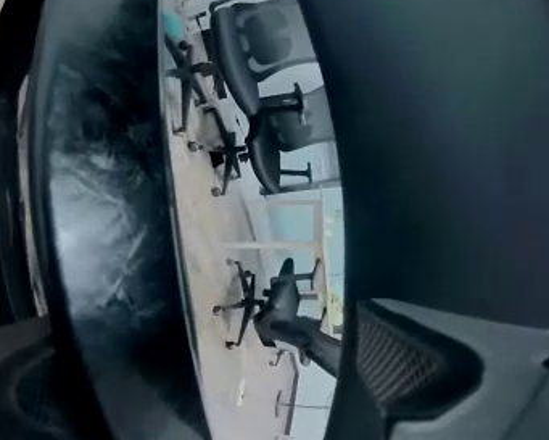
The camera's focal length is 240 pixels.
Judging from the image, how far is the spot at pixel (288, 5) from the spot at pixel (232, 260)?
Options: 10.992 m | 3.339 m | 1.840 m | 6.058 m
1.840 m
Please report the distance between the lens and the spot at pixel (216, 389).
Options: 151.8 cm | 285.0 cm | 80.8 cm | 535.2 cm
151.8 cm
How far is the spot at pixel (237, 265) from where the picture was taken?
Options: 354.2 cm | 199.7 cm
199.7 cm
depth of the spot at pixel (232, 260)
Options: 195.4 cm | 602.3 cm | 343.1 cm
195.4 cm
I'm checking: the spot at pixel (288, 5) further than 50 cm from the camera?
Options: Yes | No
Yes
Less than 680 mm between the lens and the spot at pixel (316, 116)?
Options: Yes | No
No
